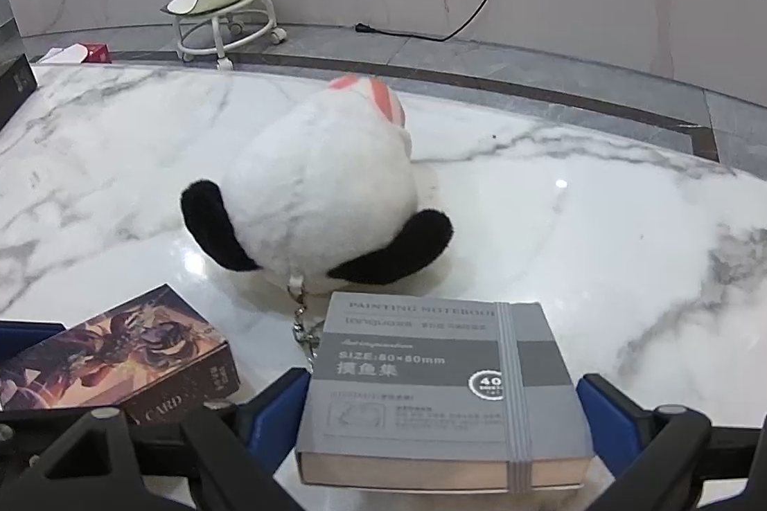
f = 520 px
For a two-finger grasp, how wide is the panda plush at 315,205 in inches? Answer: Approximately 3.5 in
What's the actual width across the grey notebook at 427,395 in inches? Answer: Approximately 2.8 in
